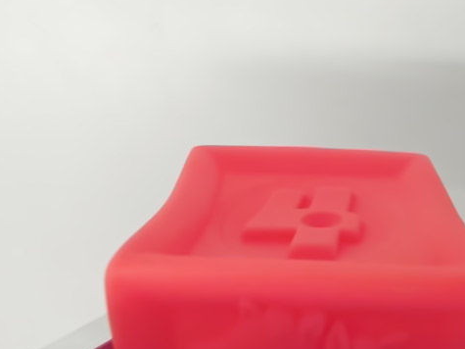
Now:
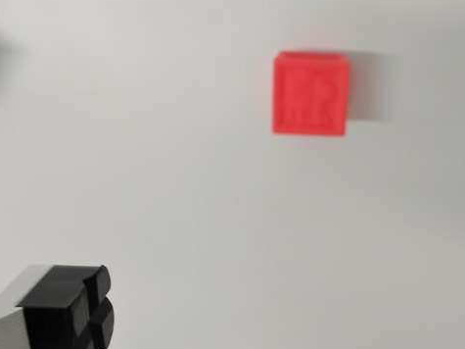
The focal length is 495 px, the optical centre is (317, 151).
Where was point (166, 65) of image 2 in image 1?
[74, 111]
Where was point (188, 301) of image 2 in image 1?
out of view
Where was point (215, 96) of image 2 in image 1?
[164, 162]
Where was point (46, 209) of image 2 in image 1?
out of view
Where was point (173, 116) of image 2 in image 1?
[93, 197]
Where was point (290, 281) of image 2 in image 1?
out of view
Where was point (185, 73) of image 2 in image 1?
[108, 124]
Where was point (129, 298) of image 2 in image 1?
out of view
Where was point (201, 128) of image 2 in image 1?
[142, 217]
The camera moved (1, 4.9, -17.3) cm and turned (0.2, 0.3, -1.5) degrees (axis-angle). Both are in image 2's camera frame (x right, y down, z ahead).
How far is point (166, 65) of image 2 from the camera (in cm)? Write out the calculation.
In image 1: (74, 111)
Lens distortion: small
Corrected for the turn = (74, 111) rotated by (-0.2, -0.3, 1.5) degrees = (72, 106)
Disparity in x = 72 − 166 = -94 px
Pixels from centre = 72 − 317 = -245 px
Depth = (focal length × move right − pixels from centre × move ahead) / disparity = (495 × 1 − (-245) × (-17.3)) / (-94) = (495 − 4238.5) / (-94) = -3743.5 / (-94) = 39.8 cm
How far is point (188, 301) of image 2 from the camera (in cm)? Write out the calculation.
In image 1: out of view, so can't triangulate
Estimated depth ≈ 45.7 cm
